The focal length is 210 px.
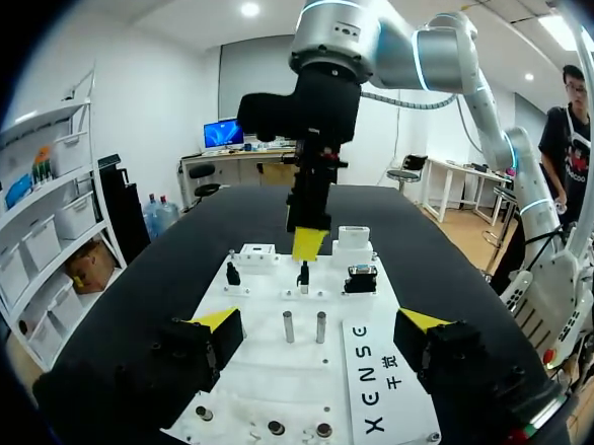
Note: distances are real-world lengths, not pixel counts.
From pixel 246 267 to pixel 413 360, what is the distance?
27.8 centimetres

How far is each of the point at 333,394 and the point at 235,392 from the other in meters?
0.084

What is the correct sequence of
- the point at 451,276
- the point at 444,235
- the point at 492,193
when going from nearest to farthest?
the point at 451,276 < the point at 444,235 < the point at 492,193

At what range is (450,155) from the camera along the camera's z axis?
2244 millimetres

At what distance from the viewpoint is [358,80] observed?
0.593 ft

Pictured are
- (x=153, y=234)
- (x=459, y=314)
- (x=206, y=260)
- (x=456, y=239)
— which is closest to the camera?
(x=459, y=314)

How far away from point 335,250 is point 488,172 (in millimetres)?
3071

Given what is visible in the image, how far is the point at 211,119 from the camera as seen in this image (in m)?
2.848

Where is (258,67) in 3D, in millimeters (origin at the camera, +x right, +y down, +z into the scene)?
(-629, -2336, 2568)

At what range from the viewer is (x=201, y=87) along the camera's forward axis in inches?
95.29

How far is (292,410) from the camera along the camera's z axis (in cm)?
12.0

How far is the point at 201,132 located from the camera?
2687mm

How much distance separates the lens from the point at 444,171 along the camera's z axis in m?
2.357

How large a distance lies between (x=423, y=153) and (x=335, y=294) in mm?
2937

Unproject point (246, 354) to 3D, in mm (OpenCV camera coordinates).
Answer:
(-51, 125, 174)

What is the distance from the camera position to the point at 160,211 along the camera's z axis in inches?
64.94

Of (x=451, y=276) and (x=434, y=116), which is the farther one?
(x=434, y=116)

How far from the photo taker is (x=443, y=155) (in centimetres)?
227.8

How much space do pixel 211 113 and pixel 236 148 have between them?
83.2cm

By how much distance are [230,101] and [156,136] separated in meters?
1.408

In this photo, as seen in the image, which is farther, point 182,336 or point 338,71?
point 338,71

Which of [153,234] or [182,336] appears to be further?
[153,234]

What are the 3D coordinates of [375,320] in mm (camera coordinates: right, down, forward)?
(86, 109, 208)
